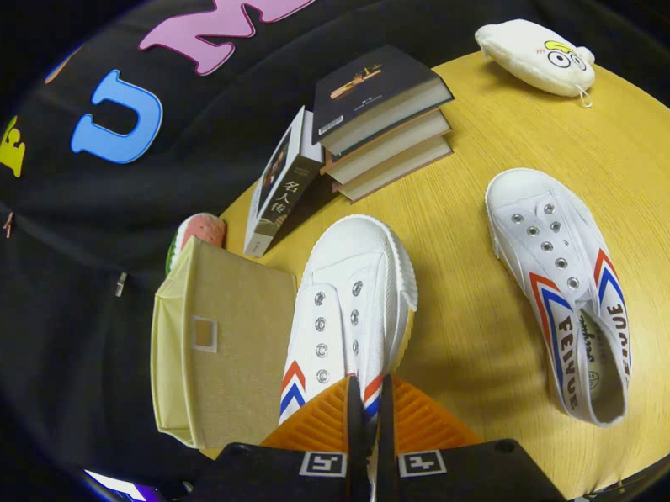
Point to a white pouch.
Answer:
(534,55)

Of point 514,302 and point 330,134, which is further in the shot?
point 330,134

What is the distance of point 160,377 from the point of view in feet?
1.054

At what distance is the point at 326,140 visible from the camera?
306 millimetres

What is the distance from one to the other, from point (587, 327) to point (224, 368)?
0.320 meters

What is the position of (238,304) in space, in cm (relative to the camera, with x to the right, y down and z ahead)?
(-11.6, 7.1, 31.0)

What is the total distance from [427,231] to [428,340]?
0.450ft

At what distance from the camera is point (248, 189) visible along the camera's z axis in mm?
765

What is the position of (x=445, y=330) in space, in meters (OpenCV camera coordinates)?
(0.104, 0.086, 0.238)

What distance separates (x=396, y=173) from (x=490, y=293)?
22.0cm

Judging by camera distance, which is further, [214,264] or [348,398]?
[214,264]

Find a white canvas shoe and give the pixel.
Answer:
(349,303)

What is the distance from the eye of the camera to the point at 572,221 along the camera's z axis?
0.486 feet

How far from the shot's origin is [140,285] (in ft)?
3.378

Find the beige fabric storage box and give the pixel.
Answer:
(223, 346)

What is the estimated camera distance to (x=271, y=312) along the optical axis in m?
0.345

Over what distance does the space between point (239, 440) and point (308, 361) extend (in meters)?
0.172

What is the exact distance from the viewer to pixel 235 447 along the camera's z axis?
62 mm

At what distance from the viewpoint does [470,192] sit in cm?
27.8

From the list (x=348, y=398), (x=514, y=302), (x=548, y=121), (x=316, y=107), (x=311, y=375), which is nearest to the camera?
(x=348, y=398)
